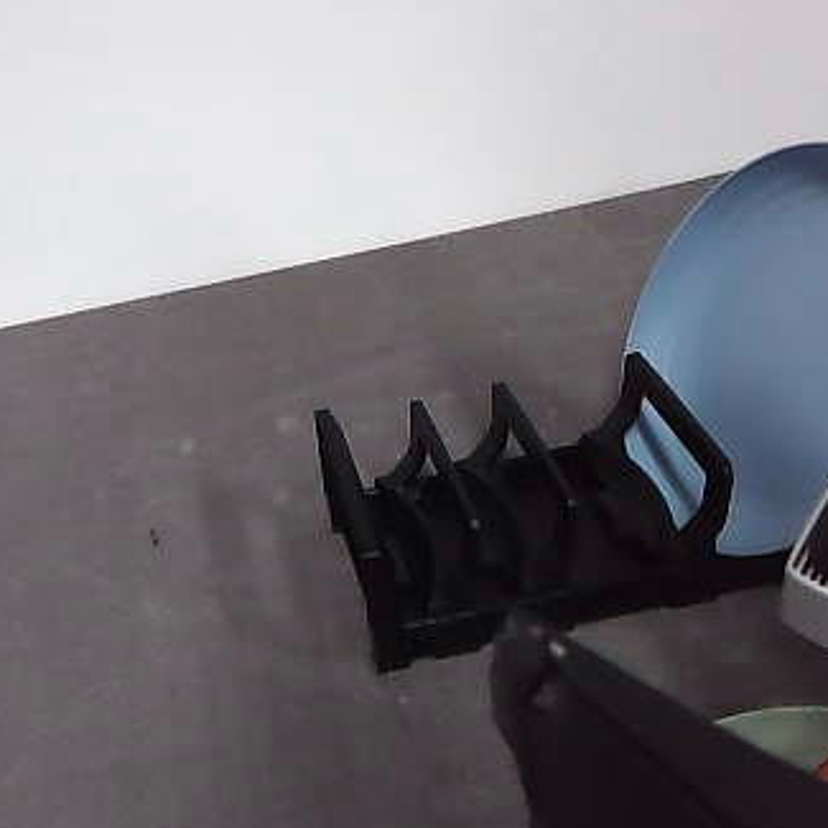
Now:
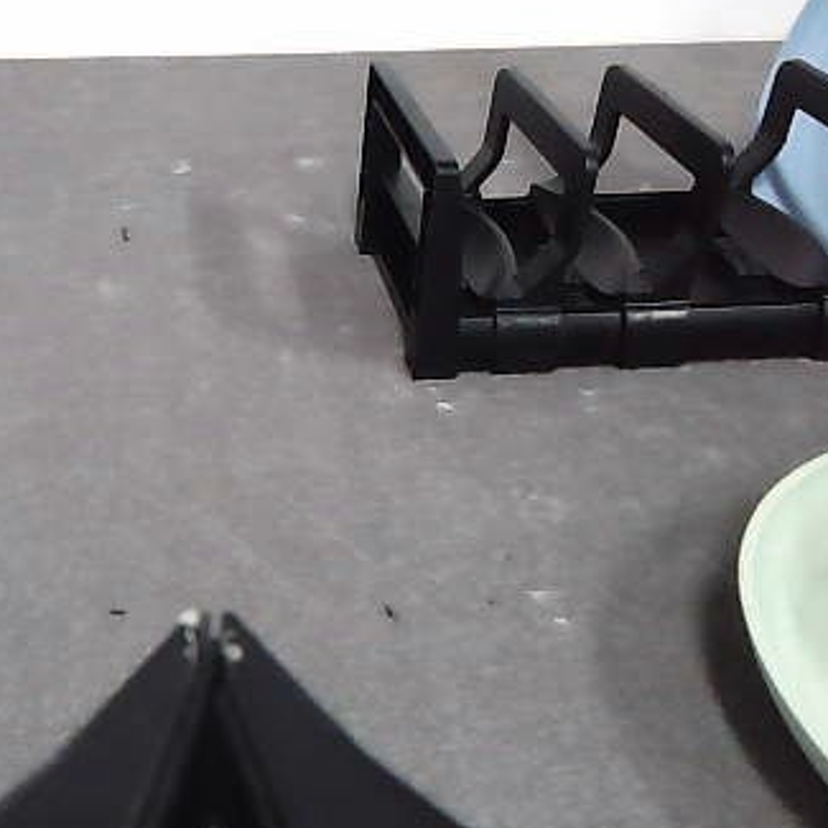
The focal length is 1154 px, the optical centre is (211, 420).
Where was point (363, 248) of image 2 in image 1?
[334, 528]
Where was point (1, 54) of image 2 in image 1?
[25, 318]
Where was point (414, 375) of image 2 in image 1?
[380, 669]
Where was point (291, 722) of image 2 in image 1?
on the gripper
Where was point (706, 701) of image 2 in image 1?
out of view
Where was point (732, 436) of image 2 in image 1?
hidden
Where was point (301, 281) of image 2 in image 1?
[291, 573]
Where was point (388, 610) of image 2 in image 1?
out of view
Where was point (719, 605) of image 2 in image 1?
out of view
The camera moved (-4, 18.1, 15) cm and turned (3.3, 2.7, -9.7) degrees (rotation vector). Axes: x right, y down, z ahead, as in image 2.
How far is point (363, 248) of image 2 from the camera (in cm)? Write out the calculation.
Match in image 1: (334, 528)
Lens distortion: small
With the camera's turn undone = (334, 528) rotated by (-3.3, -2.7, 9.7) degrees = (255, 609)
Disparity in y = 609 - 248 = 361 px
Pixels from centre = 609 - 420 = 189 px
Depth = (focal length * move down - pixels from centre * move ahead) / disparity = (1154 * 18.1 - 189 * 15) / 361 = (20887.4 - 2835) / 361 = 18052.4 / 361 = 50.0 cm
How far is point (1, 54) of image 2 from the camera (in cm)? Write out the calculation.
Match in image 1: (25, 318)
Lens distortion: small
With the camera's turn undone = (25, 318) rotated by (-3.3, -2.7, 9.7) degrees = (-16, 349)
Disparity in y = 349 - 54 = 295 px
Pixels from centre = 349 - 420 = -71 px
Depth = (focal length * move down - pixels from centre * move ahead) / disparity = (1154 * 18.1 - (-71) * 15) / 295 = (20887.4 - (-1065)) / 295 = 21952.4 / 295 = 74.4 cm
